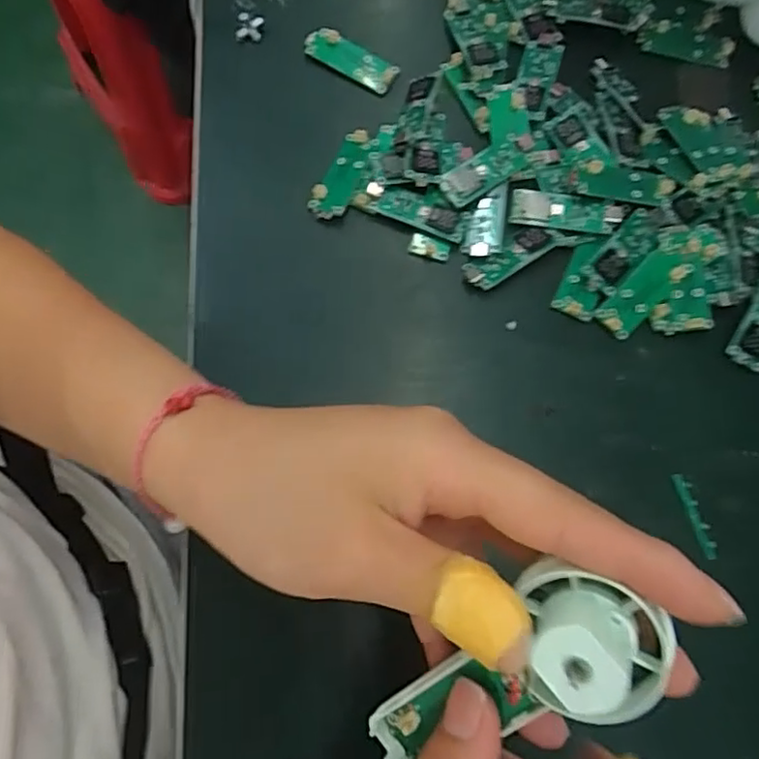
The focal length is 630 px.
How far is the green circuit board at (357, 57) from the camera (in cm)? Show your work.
Edge pixels: (307, 35), (393, 82)
True size ≈ 5.2 cm
Apparent size = √((393 - 307)² + (82 - 35)²) = 98 px
Distance from the camera = focal length × true size / apparent size = 630 × 5.2 / 98 = 33.4 cm
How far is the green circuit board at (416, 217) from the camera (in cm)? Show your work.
Edge pixels: (357, 194), (464, 230)
True size ≈ 5.5 cm
Apparent size = √((464 - 357)² + (230 - 194)²) = 113 px
Distance from the camera = focal length × true size / apparent size = 630 × 5.5 / 113 = 30.7 cm
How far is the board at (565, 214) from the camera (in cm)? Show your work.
Edge pixels: (509, 205), (622, 220)
True size ≈ 5.5 cm
Apparent size = √((622 - 509)² + (220 - 205)²) = 114 px
Distance from the camera = focal length × true size / apparent size = 630 × 5.5 / 114 = 30.4 cm
